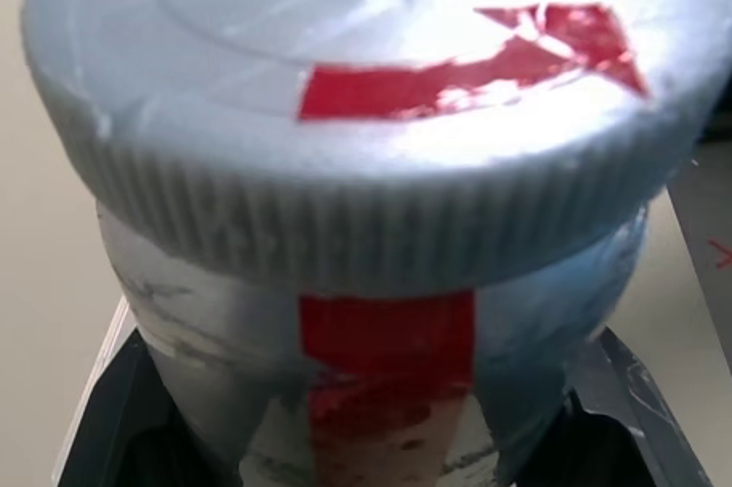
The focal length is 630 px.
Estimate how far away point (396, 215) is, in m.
0.045
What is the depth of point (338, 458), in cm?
7.1
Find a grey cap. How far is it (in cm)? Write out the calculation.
Position in the image: (362, 77)
Opposite edges: (34, 78), (726, 78)
Size in pixels = 726 - 34 = 692 px
True size ≈ 5.6 cm
Distance = focal length · true size / size in pixels = 630 · 5.6 / 692 = 5.1 cm
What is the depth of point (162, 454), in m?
0.083
